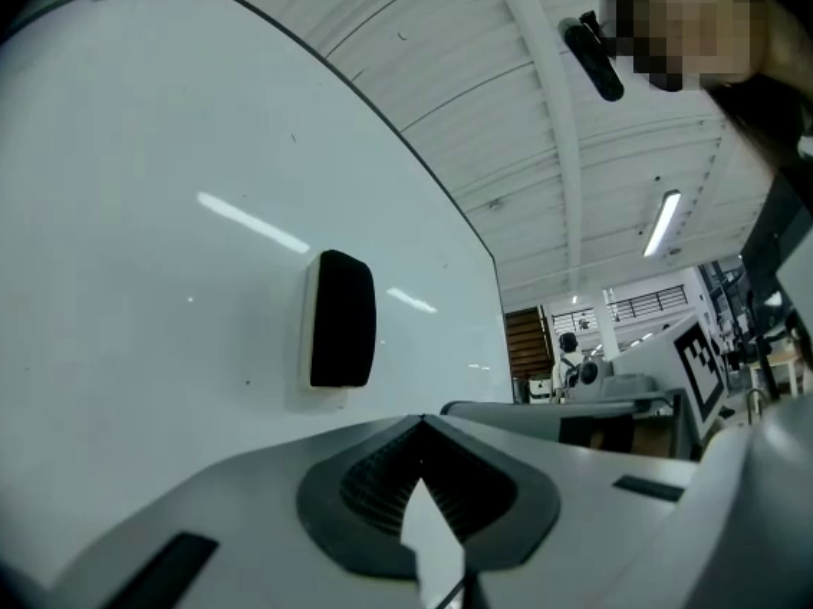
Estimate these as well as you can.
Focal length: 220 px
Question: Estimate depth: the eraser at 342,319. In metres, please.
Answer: 0.171 metres

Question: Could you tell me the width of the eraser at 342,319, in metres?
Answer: 0.062 metres

